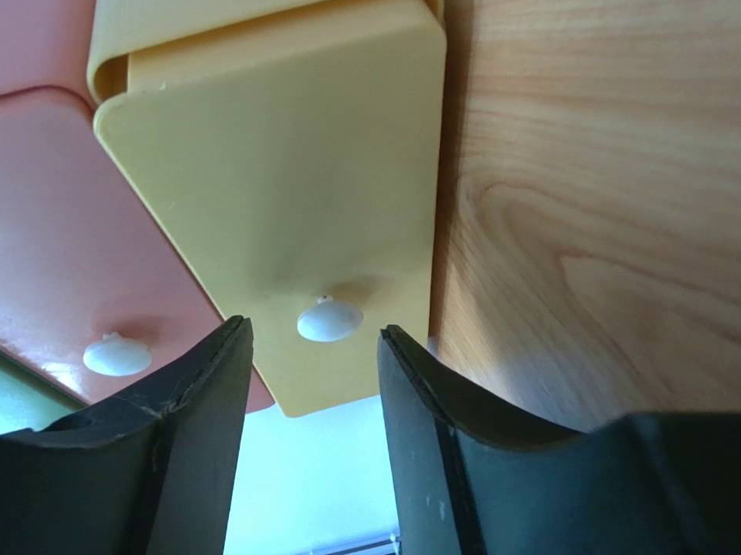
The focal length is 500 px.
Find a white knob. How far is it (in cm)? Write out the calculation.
Pixel: (329, 321)
Endpoints: (303, 312), (354, 330)
Size in the image = sqrt((354 - 303)^2 + (330 - 312)^2) = 54 px
Actual size ≈ 1.8 cm
Depth = focal length * actual size / size in the image = 500 * 1.8 / 54 = 16.7 cm
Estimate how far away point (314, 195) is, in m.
0.119
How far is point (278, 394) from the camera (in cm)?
20.8
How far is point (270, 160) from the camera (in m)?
0.108
